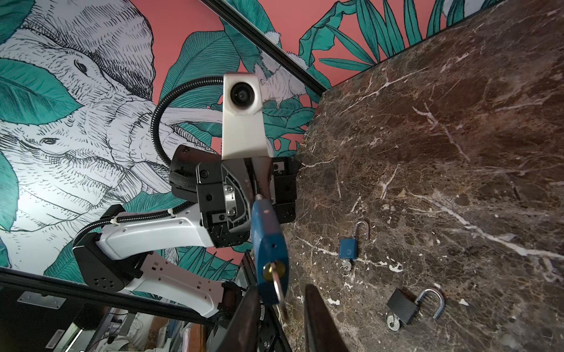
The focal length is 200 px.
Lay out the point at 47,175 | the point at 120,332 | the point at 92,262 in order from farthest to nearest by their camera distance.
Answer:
the point at 120,332
the point at 47,175
the point at 92,262

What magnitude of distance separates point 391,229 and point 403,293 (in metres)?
0.094

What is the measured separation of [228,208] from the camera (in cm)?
19.3

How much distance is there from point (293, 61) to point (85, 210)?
885mm

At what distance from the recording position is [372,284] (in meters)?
0.326

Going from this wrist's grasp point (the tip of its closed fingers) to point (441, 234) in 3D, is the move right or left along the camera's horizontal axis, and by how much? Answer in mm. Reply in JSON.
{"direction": "right", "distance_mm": 225}

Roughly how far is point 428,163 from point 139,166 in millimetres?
802

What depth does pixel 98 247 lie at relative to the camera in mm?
315

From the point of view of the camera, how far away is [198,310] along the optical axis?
46.1 cm

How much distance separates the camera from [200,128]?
2.382 feet

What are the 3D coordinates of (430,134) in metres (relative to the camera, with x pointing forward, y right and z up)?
(0.347, 0.266, 0.080)

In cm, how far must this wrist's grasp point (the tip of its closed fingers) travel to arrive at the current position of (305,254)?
43.4

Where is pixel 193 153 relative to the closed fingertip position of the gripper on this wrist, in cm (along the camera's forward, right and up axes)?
(17.8, -11.7, 8.8)

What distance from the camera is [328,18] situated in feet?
1.852

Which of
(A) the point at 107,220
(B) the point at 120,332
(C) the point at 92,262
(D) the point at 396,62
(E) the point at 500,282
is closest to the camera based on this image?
(E) the point at 500,282

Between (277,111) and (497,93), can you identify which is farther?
(277,111)

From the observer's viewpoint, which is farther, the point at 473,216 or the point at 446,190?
the point at 446,190

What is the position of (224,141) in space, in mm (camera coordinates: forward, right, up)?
(194, -54, 38)

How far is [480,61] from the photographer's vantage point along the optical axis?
32.5 centimetres

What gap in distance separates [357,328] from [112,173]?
0.791m

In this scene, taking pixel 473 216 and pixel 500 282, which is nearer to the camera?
pixel 500 282

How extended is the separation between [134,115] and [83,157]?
19.1 cm

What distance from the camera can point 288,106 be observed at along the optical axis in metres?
0.842

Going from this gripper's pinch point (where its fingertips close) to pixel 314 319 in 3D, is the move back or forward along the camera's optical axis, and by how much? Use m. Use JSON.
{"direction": "back", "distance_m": 0.026}

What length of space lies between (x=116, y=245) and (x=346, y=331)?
401 mm

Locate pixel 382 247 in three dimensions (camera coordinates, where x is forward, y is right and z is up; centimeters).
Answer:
(33.8, 17.7, -10.3)

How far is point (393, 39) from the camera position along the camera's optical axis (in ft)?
1.719
